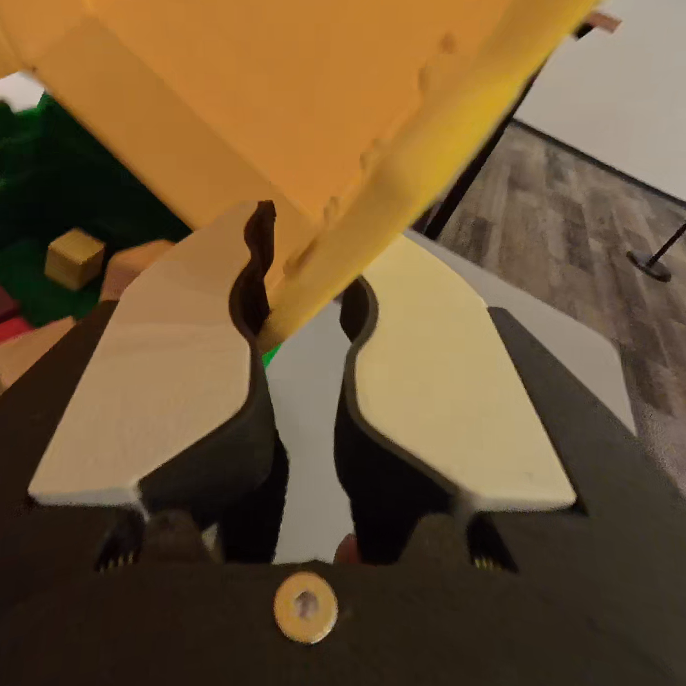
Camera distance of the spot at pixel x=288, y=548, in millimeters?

281 mm

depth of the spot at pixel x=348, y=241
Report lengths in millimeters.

76 mm

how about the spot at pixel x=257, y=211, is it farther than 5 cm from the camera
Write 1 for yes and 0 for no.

1

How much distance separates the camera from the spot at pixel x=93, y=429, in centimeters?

7.1 cm

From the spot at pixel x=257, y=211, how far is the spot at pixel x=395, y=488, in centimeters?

6.9 cm

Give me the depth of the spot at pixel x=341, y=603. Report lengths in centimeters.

5.5 cm

